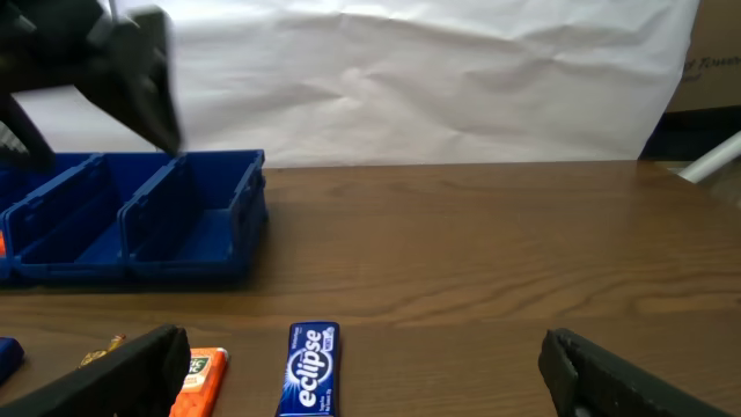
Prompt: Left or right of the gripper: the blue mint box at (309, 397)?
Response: left

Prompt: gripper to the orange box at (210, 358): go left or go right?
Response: left

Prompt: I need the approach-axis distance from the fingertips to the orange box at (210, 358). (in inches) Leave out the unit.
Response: 4.6

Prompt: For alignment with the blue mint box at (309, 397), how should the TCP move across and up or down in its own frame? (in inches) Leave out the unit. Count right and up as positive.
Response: [-1.6, -5.8]

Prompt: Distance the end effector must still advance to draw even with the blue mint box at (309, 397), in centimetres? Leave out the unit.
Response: 8.3

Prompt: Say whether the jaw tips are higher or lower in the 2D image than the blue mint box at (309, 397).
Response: higher

